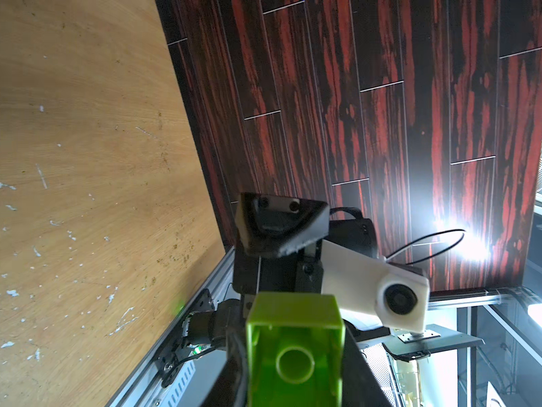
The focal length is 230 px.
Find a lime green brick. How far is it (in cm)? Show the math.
Pixel: (295, 324)
Edges: (247, 349), (342, 349)
Size in the image = 342 - 247 = 95 px
True size: about 3.2 cm
Depth = focal length * true size / size in the image = 230 * 3.2 / 95 = 7.7 cm
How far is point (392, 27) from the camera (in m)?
0.568
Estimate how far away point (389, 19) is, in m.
0.565
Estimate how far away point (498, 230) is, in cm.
67.3
